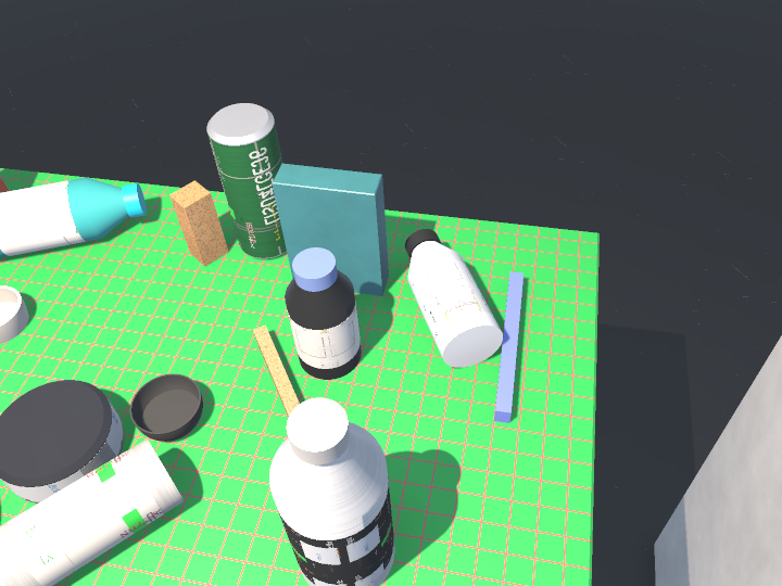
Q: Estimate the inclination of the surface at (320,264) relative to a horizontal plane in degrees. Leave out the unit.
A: 0
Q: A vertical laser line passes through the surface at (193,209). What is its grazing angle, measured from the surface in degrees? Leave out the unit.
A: 1
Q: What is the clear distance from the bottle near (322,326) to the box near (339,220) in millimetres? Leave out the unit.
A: 41
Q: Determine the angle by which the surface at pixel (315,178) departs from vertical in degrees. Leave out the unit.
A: 90
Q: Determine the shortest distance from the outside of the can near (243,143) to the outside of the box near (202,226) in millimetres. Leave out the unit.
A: 11
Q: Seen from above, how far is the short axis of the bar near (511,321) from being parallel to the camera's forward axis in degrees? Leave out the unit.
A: 79
